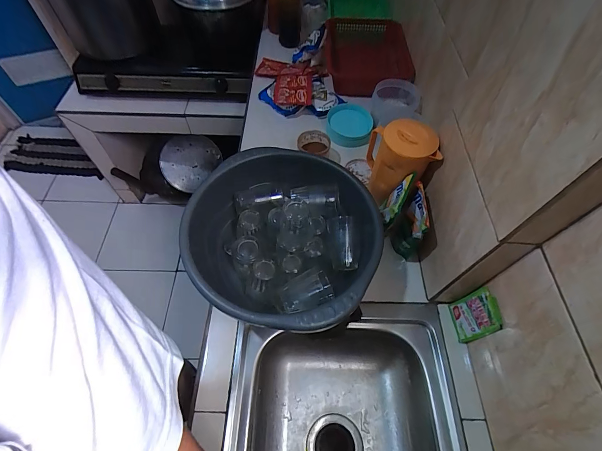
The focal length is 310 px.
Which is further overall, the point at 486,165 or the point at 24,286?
the point at 486,165

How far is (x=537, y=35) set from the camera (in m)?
0.371

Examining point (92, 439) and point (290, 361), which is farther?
point (290, 361)

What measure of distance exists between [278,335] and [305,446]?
0.221 meters

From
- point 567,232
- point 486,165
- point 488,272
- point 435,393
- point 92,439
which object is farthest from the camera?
point 435,393

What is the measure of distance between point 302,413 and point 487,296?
0.426m

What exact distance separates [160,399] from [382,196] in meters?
0.597

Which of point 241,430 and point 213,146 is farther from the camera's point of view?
point 213,146

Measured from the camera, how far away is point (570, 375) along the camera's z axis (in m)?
0.371

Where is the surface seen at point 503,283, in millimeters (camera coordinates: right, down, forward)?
(326, 93, 495)

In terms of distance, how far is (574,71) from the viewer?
1.058 feet

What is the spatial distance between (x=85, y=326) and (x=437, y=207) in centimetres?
60.8

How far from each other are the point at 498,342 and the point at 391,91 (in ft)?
2.466

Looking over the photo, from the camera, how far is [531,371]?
0.437 meters

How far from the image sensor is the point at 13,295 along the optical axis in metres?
0.156

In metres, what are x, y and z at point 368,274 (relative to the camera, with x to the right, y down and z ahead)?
(0.111, 0.082, 0.507)

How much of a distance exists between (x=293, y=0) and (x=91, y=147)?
1049 mm

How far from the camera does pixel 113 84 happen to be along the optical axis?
3.843 ft

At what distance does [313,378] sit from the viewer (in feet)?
2.154

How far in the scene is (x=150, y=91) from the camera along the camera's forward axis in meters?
1.189

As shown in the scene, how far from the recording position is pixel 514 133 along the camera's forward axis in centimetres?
40.5

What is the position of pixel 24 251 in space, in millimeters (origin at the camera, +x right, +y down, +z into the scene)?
(-145, 13, 161)

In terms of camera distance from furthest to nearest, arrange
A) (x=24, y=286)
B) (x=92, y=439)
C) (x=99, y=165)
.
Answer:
(x=99, y=165) → (x=92, y=439) → (x=24, y=286)
